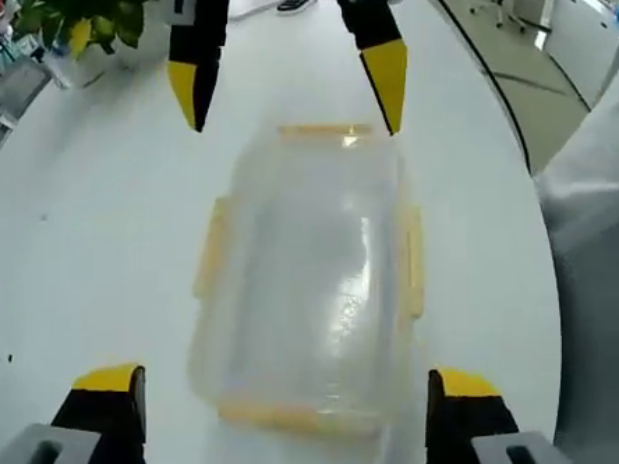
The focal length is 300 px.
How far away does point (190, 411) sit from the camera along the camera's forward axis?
180 millimetres

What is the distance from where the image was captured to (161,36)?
0.410 metres

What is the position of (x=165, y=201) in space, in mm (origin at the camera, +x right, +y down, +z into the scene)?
(-146, -31, 274)

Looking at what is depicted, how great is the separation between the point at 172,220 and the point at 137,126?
0.201 metres

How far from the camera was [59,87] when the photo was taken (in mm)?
560

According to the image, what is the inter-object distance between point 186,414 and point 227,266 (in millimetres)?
126

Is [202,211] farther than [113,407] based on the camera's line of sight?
Yes

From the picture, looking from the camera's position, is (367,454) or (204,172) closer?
(367,454)

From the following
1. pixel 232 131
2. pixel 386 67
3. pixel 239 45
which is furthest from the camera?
pixel 239 45

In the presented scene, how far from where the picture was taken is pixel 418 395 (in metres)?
0.170

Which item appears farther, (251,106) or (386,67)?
(251,106)

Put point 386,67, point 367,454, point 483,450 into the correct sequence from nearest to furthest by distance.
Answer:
point 483,450 < point 386,67 < point 367,454

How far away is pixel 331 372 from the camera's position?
186 mm

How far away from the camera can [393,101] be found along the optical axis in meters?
0.123

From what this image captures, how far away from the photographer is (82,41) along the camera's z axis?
28.7 centimetres

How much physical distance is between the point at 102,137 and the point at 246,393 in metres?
0.419

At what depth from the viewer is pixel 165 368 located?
7.77 inches

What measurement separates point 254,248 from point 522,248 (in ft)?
0.752

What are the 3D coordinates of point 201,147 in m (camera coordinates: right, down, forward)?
(-0.119, -0.095, 0.302)

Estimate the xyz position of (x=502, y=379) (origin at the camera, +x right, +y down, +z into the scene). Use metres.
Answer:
(0.144, 0.107, 0.163)

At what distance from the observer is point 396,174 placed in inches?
9.91

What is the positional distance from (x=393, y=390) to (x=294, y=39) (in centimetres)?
47.2

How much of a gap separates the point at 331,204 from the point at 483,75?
11.88 inches
